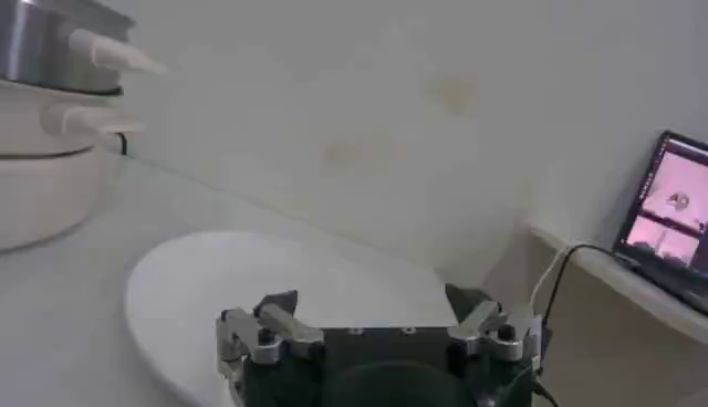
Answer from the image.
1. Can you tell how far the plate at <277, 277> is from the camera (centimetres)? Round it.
Approximately 44 cm
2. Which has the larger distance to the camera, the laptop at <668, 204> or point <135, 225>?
The laptop at <668, 204>
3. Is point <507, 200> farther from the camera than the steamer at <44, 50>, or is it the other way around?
Point <507, 200>
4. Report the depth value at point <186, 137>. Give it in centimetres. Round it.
Approximately 64 cm
